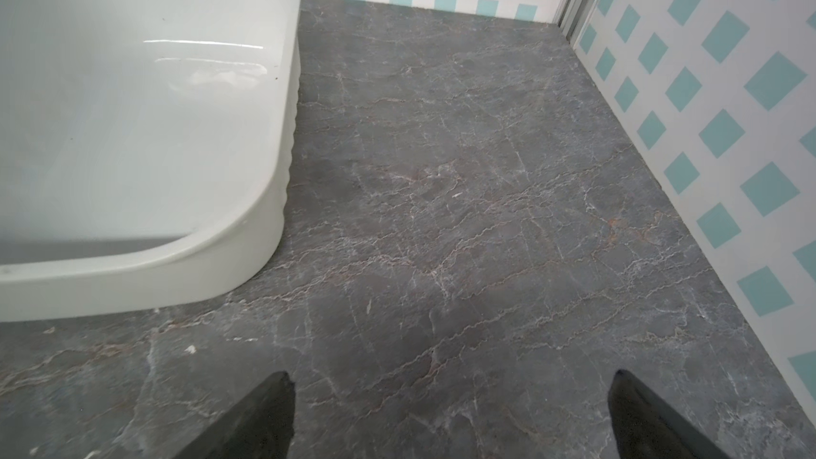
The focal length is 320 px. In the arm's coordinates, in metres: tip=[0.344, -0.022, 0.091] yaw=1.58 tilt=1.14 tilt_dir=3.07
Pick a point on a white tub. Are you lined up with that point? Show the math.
White tub: pixel (150, 54)
Spot straight below the gripper: (419, 430)
Offset right in the picture ≈ -0.228 m
Offset up in the picture ≈ 0.235 m
Picture right, in the arm's axes = (cos(yaw), sin(yaw)) = (cos(1.58), sin(1.58)) = (-0.009, 1.000)
Picture up, in the arm's axes = (-sin(yaw), cos(yaw)) = (-1.000, -0.009)
Move = offset right * picture right + offset up * picture up = -0.228 * (-0.009, 1.000) + 0.235 * (-1.000, -0.009) = (-0.233, -0.230) m
Goal = tip + move = (0.344, -0.022) + (-0.233, -0.230) = (0.111, -0.252) m
Length of the move = sqrt((-0.233)^2 + (-0.230)^2) = 0.327 m
Lined up (within 0.02 m)? 0.327 >= 0.02, so no
